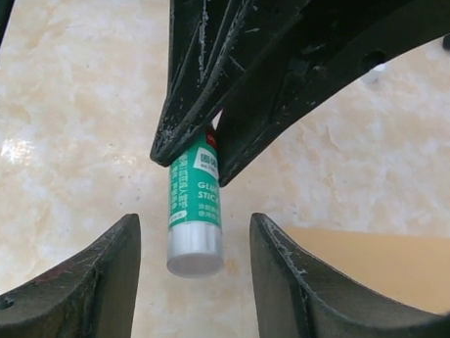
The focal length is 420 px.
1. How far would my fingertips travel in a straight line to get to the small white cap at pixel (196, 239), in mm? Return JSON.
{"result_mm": 12}
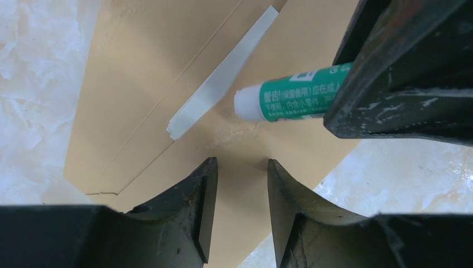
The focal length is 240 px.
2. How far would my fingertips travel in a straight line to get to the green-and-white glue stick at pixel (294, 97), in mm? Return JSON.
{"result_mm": 68}
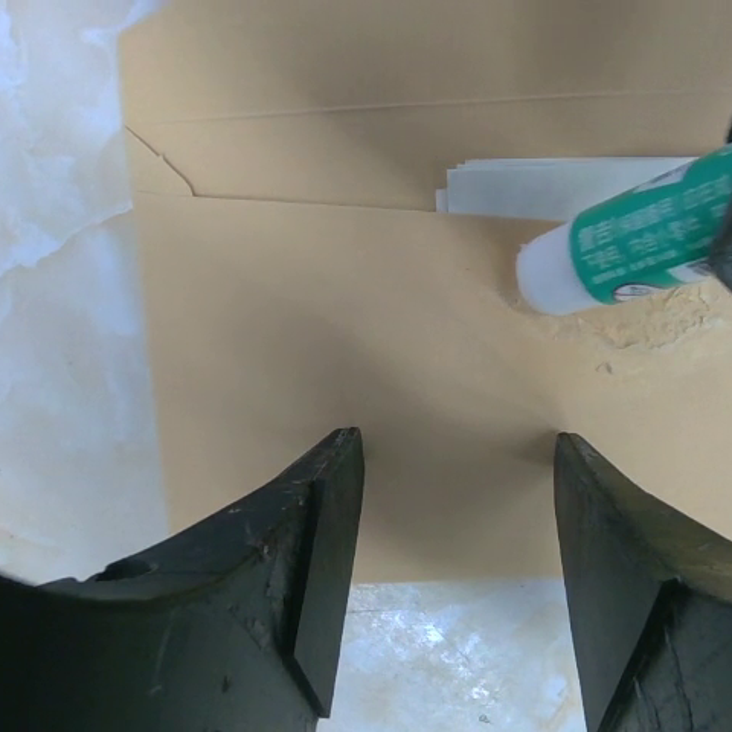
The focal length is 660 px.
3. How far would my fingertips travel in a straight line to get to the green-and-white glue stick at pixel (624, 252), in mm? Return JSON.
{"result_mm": 60}
